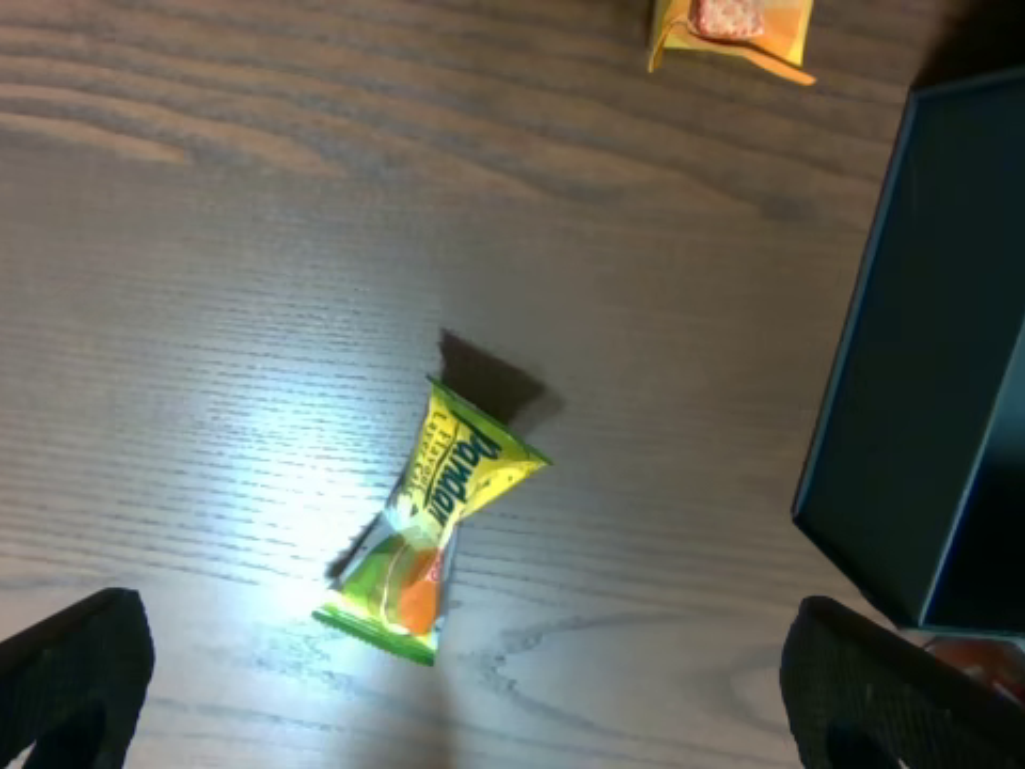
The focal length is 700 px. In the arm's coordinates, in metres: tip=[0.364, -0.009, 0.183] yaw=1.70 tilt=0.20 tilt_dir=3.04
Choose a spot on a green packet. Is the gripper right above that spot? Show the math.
Green packet: at (468, 462)
Going straight down, the gripper lands at: (437, 346)
Gap right in the image ≈ 0.011 m
Gap up in the image ≈ -0.037 m
Image right, in the arm's axes = (cos(yaw), sin(yaw)) = (cos(1.70), sin(1.70)) = (-0.129, 0.992)
Image up, in the arm's axes = (-sin(yaw), cos(yaw)) = (-0.992, -0.129)
Move = gap right × image right + gap up × image up = 0.011 × (-0.129, 0.992) + (-0.037) × (-0.992, -0.129) = (0.035, 0.016) m
New position = tip + move = (0.364, -0.009) + (0.035, 0.016) = (0.399, 0.007) m
Distance to move = √(0.035² + 0.016²) = 0.038 m
Lined up (within 0.02 m)? 0.038 ≥ 0.02, so no
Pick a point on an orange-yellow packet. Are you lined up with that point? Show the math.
Orange-yellow packet: at (771, 50)
Going straight down, the gripper lands at: (437, 346)
Gap right in the image ≈ 0.112 m
Gap up in the image ≈ 0.108 m
Image right, in the arm's axes = (cos(yaw), sin(yaw)) = (cos(1.70), sin(1.70)) = (-0.129, 0.992)
Image up, in the arm's axes = (-sin(yaw), cos(yaw)) = (-0.992, -0.129)
Move = gap right × image right + gap up × image up = 0.112 × (-0.129, 0.992) + 0.108 × (-0.992, -0.129) = (-0.122, 0.097) m
New position = tip + move = (0.364, -0.009) + (-0.122, 0.097) = (0.242, 0.088) m
Distance to move = √((-0.122)² + 0.097²) = 0.156 m
Lined up (within 0.02 m)? 0.156 ≥ 0.02, so no
